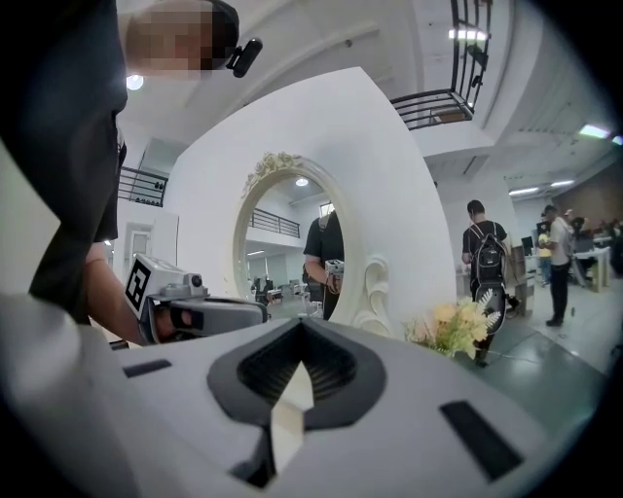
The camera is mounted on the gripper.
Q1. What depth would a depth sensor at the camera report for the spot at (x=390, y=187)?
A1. Measured from the camera, the spot at (x=390, y=187) is 32.5 centimeters away.

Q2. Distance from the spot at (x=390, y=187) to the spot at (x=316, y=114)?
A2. As the crow flies, the spot at (x=316, y=114) to the spot at (x=390, y=187) is 42.5 centimeters.

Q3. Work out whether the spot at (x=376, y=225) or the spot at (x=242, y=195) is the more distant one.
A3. From the camera's viewpoint, the farther of the spot at (x=376, y=225) and the spot at (x=242, y=195) is the spot at (x=242, y=195).

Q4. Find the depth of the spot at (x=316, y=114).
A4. The distance between the camera and the spot at (x=316, y=114) comes out to 45.2 centimeters.

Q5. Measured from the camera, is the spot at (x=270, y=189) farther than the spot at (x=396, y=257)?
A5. yes

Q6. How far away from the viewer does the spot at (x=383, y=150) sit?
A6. The picture puts the spot at (x=383, y=150) at a depth of 33.9 centimeters.

